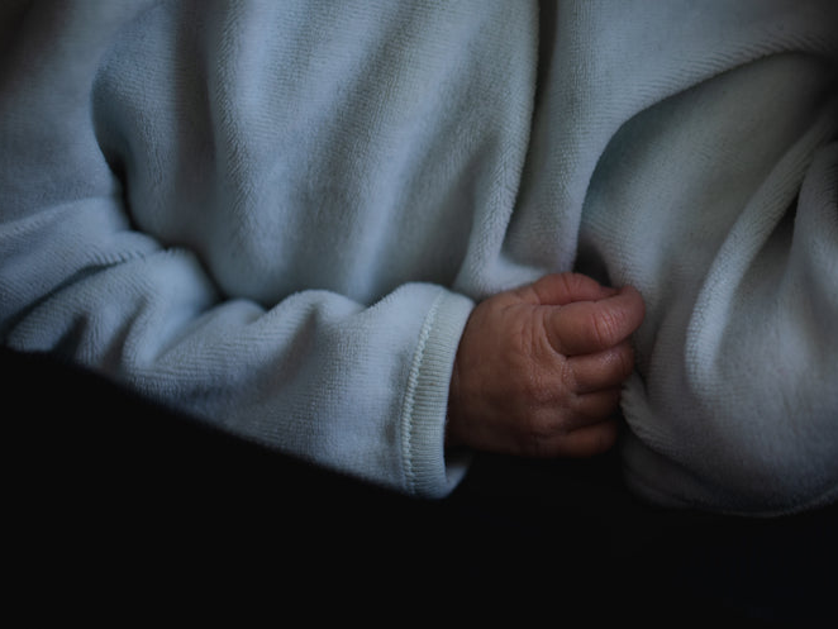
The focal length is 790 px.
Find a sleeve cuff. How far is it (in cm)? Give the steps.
Pixel: (434, 400)
Opposite edges: (424, 496), (444, 291)
Size in the image = sqrt((444 - 424)**2 + (496 - 291)**2) = 206 px
True size ~ 5.8 cm
Distance from the camera = focal length * true size / size in the image = 790 * 5.8 / 206 = 22.2 cm
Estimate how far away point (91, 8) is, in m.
0.232
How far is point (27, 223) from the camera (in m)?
0.240
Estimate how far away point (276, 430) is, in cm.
22.7
